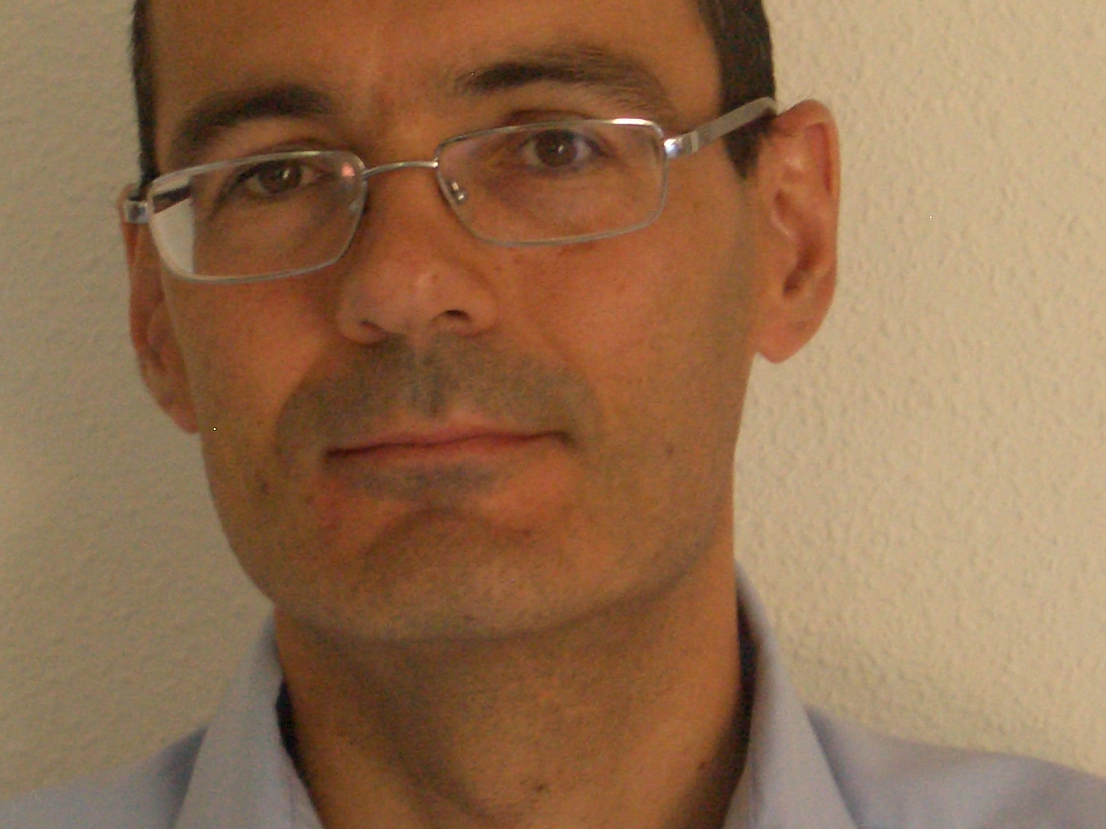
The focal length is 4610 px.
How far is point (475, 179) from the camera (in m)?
1.119
